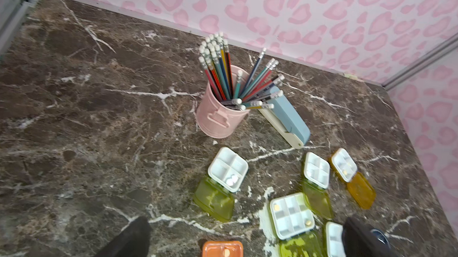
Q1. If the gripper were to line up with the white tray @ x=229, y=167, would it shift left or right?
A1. left

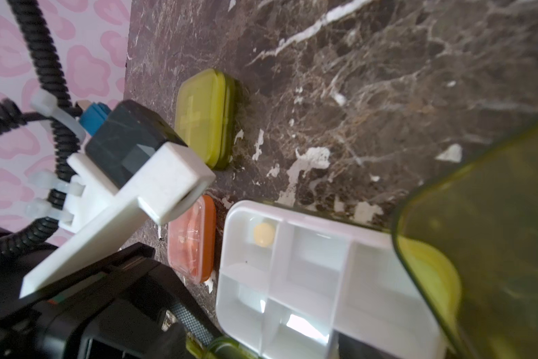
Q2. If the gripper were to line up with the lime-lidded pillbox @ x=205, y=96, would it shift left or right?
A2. left

